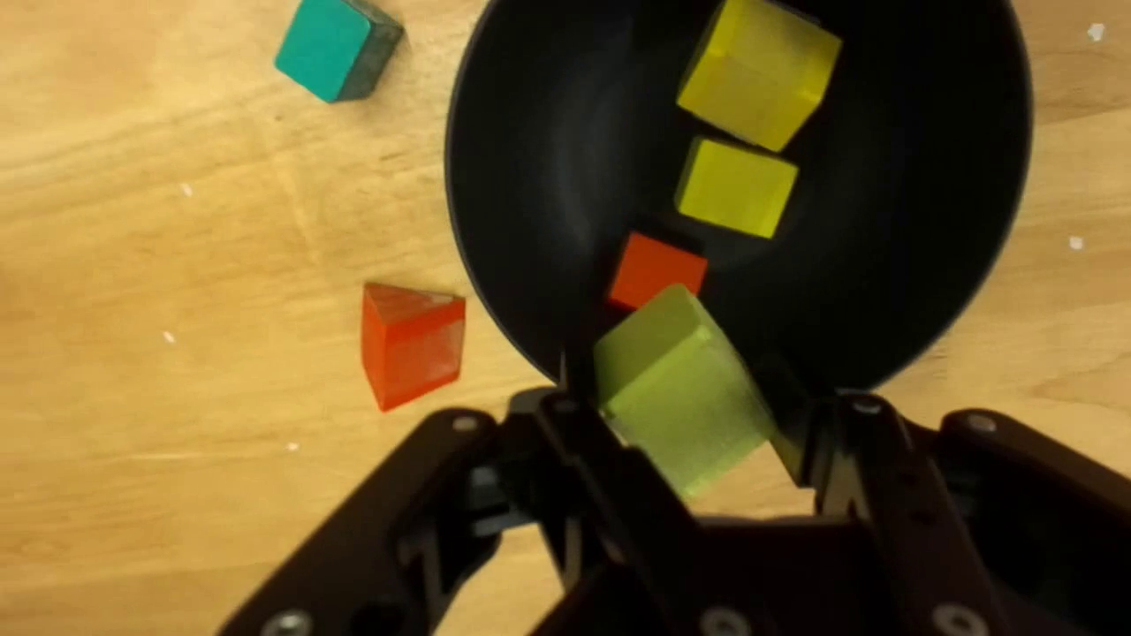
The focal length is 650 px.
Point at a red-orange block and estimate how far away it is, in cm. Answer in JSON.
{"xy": [410, 319], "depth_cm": 25.9}
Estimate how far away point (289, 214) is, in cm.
27.8
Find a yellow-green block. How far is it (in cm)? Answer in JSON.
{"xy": [685, 409], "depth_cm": 14.8}
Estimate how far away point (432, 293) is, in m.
0.281
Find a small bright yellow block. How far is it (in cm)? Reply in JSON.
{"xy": [760, 73], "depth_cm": 20.4}
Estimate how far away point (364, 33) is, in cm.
21.7
